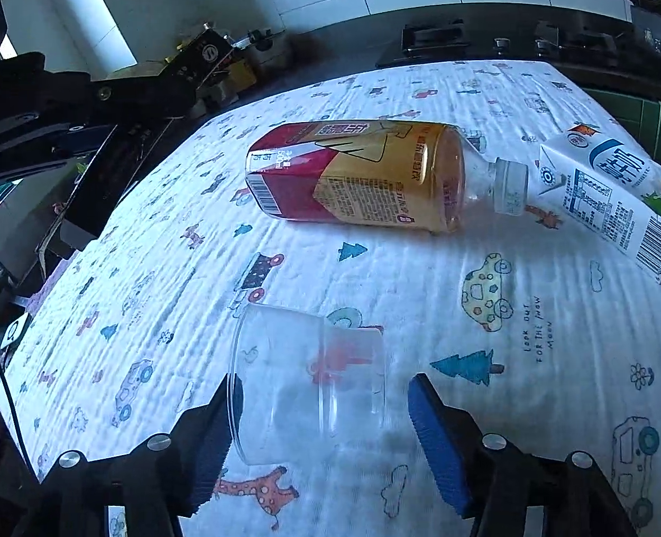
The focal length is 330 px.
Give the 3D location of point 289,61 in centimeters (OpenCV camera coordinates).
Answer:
(-13.7, -73.8, 97.8)

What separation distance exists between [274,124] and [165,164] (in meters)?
0.28

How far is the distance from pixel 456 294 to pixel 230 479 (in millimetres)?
145

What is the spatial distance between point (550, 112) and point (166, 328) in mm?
430

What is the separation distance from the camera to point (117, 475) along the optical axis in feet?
0.18

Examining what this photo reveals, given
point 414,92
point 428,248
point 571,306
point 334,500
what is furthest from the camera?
point 414,92

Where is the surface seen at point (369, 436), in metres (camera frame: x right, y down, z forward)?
(0.017, 0.070, 0.123)

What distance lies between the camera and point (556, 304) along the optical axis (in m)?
0.13

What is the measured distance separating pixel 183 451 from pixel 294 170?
0.17 meters

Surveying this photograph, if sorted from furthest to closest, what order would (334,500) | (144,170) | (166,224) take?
(144,170)
(166,224)
(334,500)

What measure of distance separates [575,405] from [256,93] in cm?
96.2

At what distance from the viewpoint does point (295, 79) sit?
2.629 ft

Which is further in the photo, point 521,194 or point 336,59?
point 336,59

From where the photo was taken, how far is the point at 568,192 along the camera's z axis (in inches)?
6.34

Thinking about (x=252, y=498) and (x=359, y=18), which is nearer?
(x=252, y=498)

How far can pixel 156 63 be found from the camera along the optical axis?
0.69 metres

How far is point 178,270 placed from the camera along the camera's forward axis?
26.3 cm

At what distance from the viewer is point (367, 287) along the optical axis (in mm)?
181

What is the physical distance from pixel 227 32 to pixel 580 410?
118.2 centimetres

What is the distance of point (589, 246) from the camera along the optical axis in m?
0.15

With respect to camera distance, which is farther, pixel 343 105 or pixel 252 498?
pixel 343 105

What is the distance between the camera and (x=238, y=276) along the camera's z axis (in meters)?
0.23

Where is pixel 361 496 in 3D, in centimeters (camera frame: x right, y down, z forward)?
(1.3, 8.9, 10.5)
